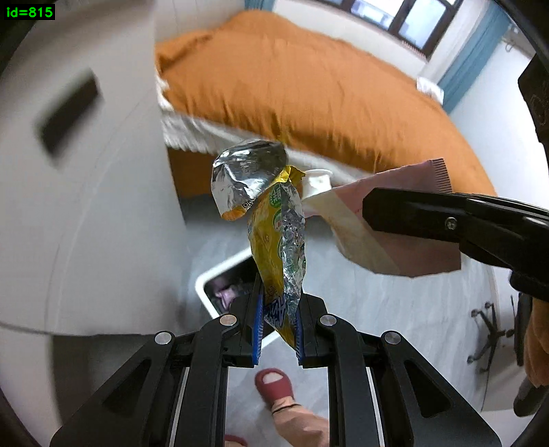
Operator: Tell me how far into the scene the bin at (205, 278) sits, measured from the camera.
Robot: 0.436 m
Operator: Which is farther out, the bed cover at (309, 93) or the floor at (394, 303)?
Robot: the floor
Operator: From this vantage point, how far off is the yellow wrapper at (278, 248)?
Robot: 0.096 m
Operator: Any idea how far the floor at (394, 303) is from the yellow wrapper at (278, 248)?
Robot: 0.988 m
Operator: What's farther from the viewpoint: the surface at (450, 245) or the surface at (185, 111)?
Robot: the surface at (185, 111)
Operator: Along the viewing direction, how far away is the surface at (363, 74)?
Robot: 0.755 m
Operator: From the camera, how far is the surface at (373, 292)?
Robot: 0.832 m
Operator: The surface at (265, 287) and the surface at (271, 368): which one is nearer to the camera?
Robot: the surface at (265, 287)
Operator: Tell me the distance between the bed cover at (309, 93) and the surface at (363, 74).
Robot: 0.580 m
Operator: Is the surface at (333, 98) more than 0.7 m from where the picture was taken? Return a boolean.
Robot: false
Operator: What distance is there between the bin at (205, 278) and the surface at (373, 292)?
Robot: 0.731 m
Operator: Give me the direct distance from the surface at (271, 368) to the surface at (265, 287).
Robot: 0.679 m
